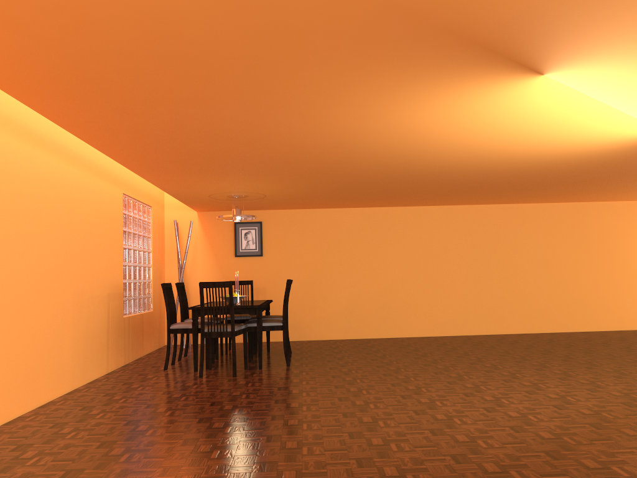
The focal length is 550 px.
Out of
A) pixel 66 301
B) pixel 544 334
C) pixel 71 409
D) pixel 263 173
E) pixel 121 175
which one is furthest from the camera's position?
pixel 544 334

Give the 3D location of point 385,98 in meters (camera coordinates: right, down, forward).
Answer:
(0.35, -0.72, 2.83)

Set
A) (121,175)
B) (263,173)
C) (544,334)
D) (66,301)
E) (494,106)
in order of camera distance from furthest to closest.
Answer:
(544,334) → (121,175) → (263,173) → (66,301) → (494,106)

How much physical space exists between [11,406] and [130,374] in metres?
1.54

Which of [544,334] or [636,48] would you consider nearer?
[636,48]

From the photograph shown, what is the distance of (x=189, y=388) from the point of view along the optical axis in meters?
4.19

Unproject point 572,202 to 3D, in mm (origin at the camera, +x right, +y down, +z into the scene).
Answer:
(3400, -487, 7381)

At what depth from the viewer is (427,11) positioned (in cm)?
191

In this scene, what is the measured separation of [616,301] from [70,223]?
263 inches

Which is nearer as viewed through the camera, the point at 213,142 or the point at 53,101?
the point at 53,101

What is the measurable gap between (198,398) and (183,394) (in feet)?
0.58

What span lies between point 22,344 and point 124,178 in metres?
2.46

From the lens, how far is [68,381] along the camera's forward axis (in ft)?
13.7

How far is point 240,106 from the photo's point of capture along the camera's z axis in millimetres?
2894

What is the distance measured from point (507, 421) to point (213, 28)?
247 cm

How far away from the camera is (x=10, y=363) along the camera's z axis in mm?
3358

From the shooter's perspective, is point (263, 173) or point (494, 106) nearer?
point (494, 106)

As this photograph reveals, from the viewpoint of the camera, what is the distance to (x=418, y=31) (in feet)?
6.76

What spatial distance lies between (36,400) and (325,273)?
4115 mm

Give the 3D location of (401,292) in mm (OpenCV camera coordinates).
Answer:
(1089, 697, 7233)

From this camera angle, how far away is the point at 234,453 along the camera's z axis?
2581mm

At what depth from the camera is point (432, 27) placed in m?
2.03

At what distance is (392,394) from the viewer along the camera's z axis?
3.77 metres
